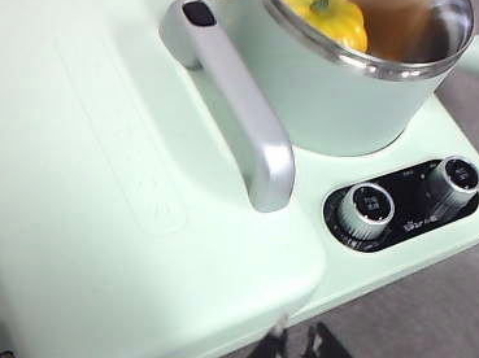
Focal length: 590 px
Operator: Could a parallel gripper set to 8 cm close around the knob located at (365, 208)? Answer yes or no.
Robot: Yes
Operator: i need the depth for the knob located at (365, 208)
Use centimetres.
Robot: 37.4 cm
